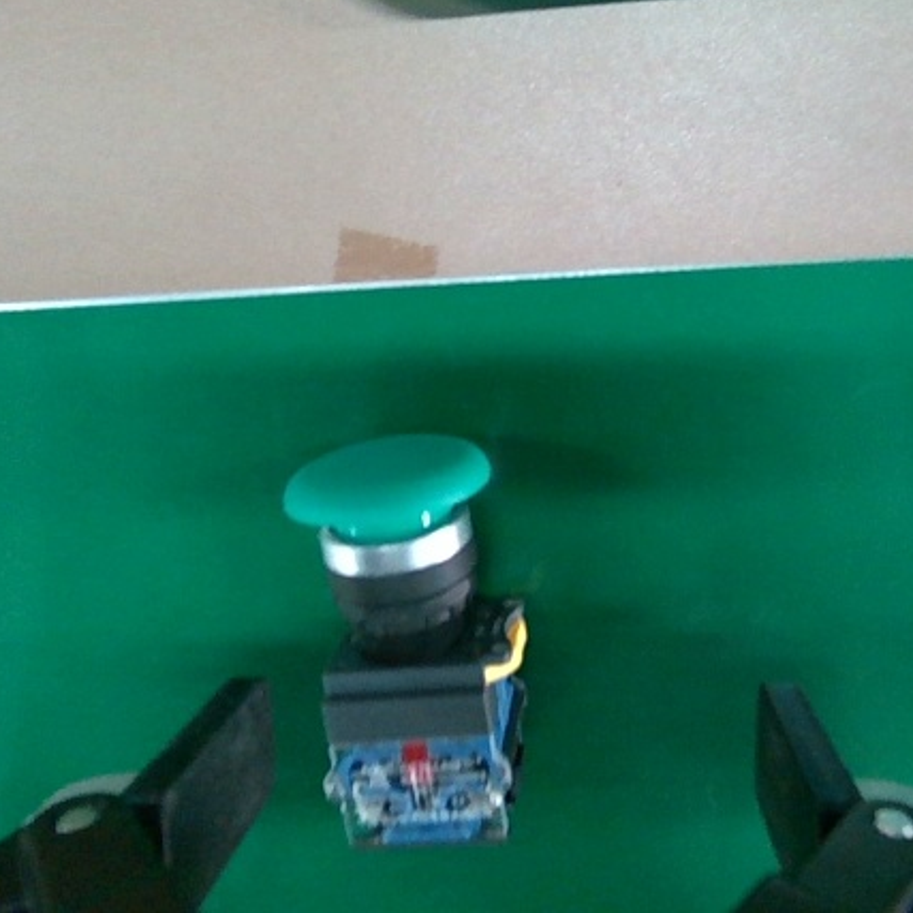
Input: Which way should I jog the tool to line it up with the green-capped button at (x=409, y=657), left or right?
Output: To line up with the green-capped button at (x=409, y=657), the gripper must shift left.
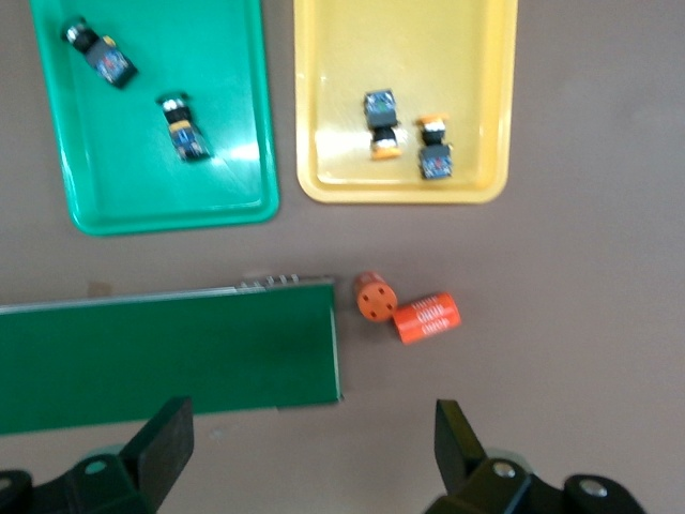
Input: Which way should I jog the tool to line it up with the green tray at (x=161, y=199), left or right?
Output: To line up with the green tray at (x=161, y=199), the gripper must shift left.
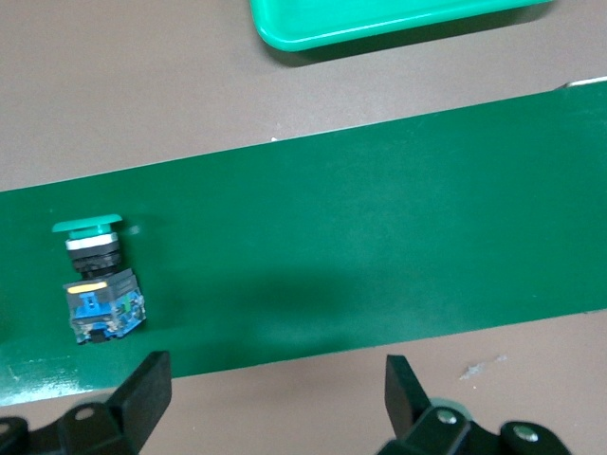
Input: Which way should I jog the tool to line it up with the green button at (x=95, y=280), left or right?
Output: To line up with the green button at (x=95, y=280), the gripper must shift left.
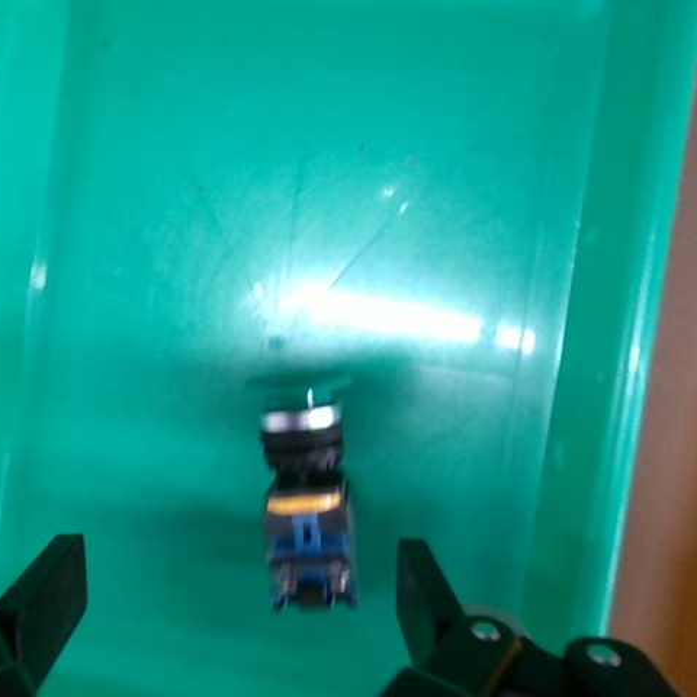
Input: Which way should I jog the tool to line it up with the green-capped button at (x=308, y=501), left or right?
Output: To line up with the green-capped button at (x=308, y=501), the gripper must shift right.
